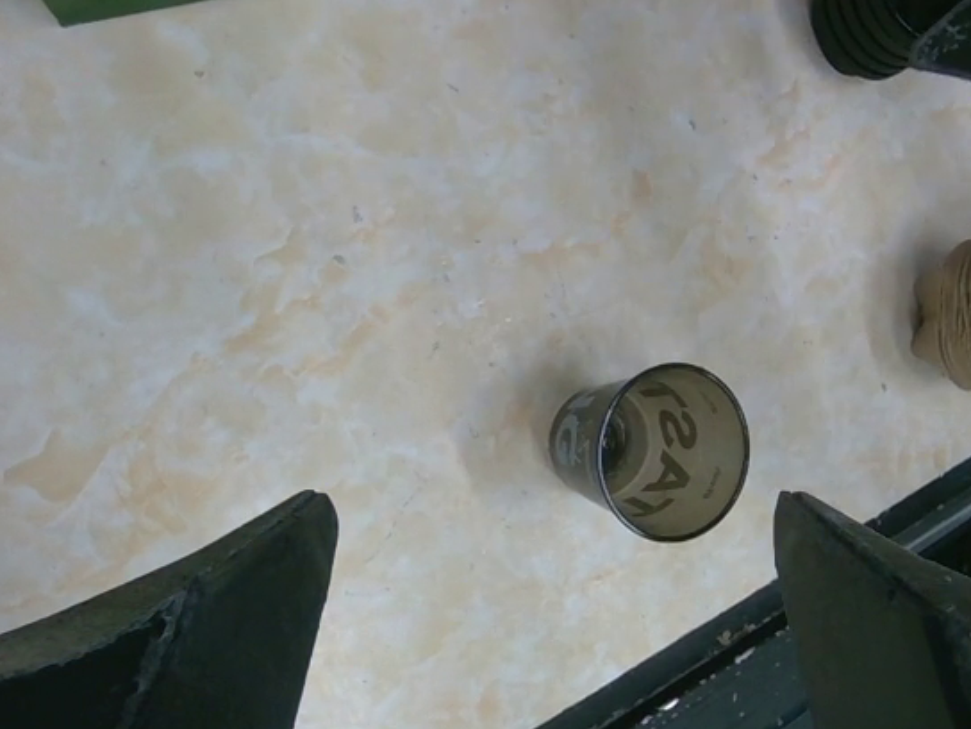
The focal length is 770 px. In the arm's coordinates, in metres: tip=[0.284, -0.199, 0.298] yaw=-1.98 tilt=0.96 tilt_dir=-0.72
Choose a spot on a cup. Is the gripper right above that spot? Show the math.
Cup: at (652, 429)
Where the gripper would land: (340, 460)
Offset right in the picture ≈ 0.175 m
Offset up in the picture ≈ 0.016 m
Picture right, in the arm's axes = (cos(yaw), sin(yaw)) = (cos(-1.98), sin(-1.98)) = (-0.398, -0.917)
Picture up, in the arm's axes = (-sin(yaw), cos(yaw)) = (0.917, -0.398)
Move = offset right × picture right + offset up × picture up = 0.175 × (-0.398, -0.917) + 0.016 × (0.917, -0.398) = (-0.055, -0.167) m
Target = tip + move = (0.284, -0.199) + (-0.055, -0.167) = (0.229, -0.366) m
Distance to move = √((-0.055)² + (-0.167)²) = 0.176 m
Lined up (within 0.02 m)? 0.176 ≥ 0.02, so no
